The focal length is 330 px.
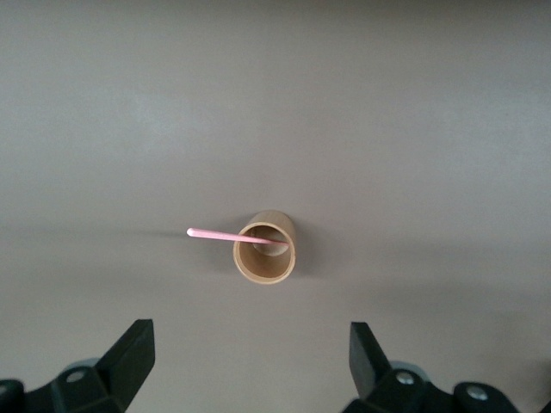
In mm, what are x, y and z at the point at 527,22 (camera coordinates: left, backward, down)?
(-369, -489, -274)

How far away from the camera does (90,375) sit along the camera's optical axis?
10.7cm

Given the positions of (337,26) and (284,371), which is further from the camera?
(284,371)

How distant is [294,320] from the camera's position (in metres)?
0.57

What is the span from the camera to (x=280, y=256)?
1.741ft

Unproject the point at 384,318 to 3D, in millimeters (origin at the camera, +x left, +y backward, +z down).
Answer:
(-179, -558, 187)

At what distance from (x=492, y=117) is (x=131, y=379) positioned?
581 mm

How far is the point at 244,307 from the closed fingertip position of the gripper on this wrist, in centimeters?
42.2

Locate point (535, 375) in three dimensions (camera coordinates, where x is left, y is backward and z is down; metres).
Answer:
(-0.432, -0.556, 0.282)

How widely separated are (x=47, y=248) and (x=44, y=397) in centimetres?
57.7

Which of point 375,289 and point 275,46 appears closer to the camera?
point 275,46

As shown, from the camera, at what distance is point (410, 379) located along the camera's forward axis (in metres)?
0.10

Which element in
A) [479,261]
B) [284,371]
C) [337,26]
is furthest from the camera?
[284,371]

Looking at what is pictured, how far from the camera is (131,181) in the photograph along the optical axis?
1.812 feet

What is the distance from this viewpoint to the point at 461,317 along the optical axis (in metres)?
0.55

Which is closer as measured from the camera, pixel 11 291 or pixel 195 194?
pixel 195 194

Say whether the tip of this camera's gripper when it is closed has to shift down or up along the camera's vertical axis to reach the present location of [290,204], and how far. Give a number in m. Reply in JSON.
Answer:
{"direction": "up", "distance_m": 0.065}

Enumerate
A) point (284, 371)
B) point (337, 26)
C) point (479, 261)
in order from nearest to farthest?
point (337, 26) < point (479, 261) < point (284, 371)

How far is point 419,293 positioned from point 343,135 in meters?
0.29

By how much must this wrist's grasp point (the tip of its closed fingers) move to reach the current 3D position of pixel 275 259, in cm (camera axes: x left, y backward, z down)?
(-0.8, -35.7, 2.1)

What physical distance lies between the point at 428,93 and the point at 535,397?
539mm

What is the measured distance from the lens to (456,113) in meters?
0.51

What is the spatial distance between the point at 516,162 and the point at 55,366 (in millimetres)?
864

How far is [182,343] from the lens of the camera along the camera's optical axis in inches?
22.98

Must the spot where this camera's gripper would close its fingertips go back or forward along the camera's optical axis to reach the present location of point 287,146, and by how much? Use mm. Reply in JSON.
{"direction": "forward", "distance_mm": 367}

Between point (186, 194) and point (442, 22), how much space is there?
0.48 metres

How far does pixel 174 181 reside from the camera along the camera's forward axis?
0.55 m
